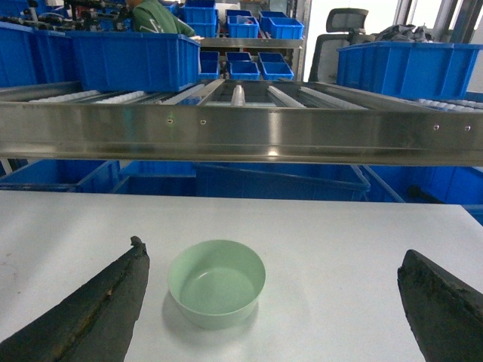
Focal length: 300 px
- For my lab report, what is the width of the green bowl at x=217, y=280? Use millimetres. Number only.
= 119
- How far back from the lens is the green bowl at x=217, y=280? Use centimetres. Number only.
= 41.1
